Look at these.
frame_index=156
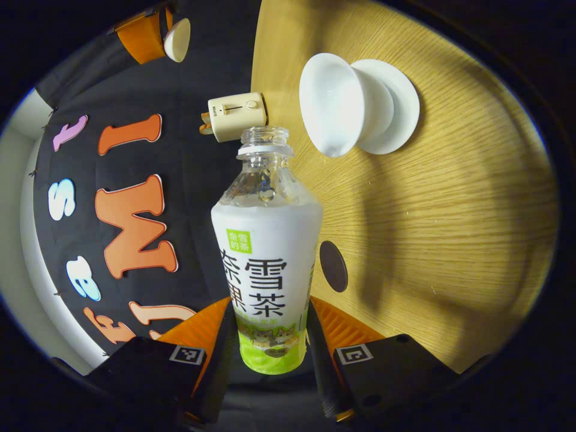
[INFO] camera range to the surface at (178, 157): 0.529 m.
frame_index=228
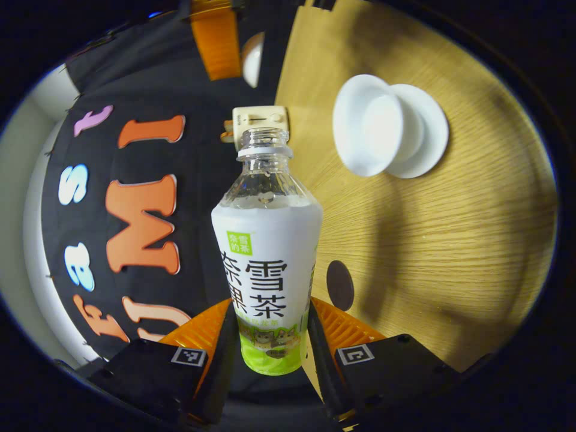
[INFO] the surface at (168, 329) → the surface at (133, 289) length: 0.188 m.
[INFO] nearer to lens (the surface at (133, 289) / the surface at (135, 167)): The surface at (133, 289).
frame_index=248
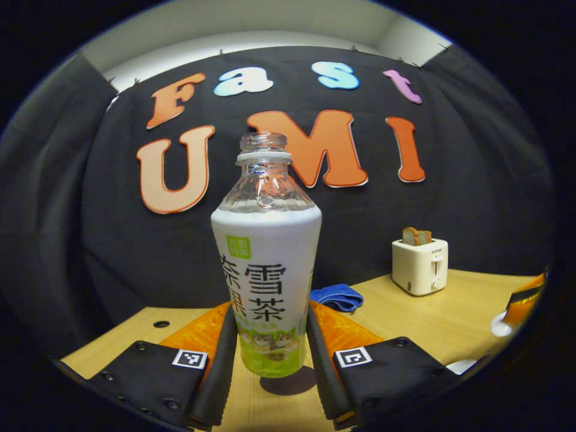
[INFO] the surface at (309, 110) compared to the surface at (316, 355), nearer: The surface at (316, 355).
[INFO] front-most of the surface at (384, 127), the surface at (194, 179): The surface at (194, 179).
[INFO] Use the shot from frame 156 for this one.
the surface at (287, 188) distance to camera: 0.087 m.
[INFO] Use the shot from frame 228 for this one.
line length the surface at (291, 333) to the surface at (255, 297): 0.041 m.
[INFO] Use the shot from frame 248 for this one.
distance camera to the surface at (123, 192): 0.424 m.
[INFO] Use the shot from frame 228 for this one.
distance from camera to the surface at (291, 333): 0.096 m.
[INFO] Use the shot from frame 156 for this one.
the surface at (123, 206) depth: 0.446 m.
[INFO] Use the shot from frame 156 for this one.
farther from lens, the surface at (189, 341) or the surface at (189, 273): The surface at (189, 273).
